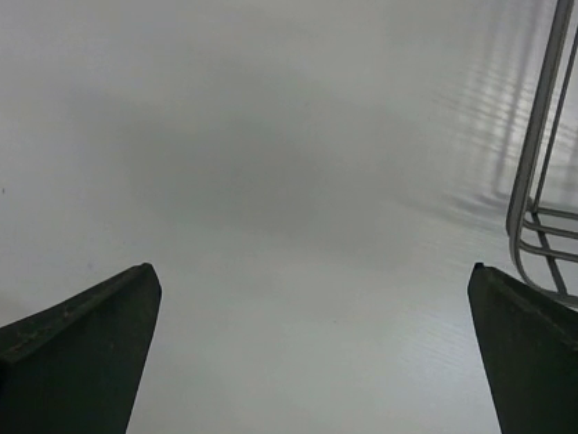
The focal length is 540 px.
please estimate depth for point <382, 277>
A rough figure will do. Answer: It's 32 cm away.
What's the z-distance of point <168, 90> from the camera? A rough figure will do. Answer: Estimated at 32 cm.
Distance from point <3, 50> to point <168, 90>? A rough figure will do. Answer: My estimate is 10 cm.
